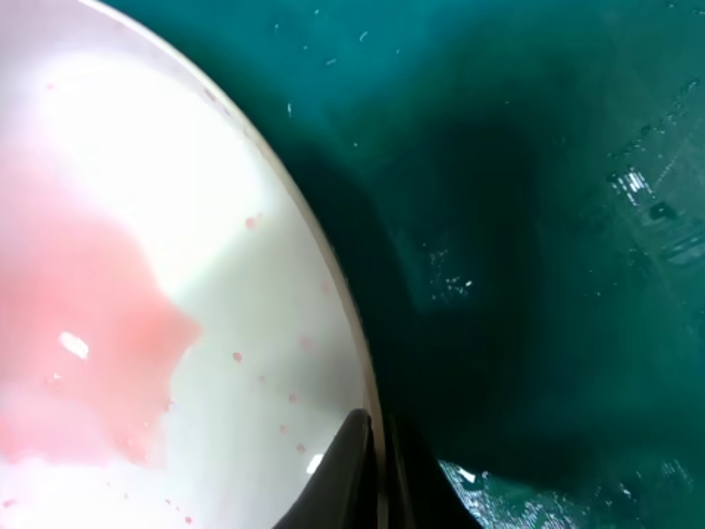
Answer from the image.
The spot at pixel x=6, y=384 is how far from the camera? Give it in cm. ~13.4 centimeters
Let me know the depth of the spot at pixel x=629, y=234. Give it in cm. ~8.0 centimeters
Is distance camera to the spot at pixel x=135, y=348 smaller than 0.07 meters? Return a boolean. False
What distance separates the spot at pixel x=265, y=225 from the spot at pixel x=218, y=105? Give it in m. ~0.027 meters
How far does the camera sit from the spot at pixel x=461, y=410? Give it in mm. ~94 millimeters
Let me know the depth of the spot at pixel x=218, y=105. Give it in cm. ~10.0 centimeters
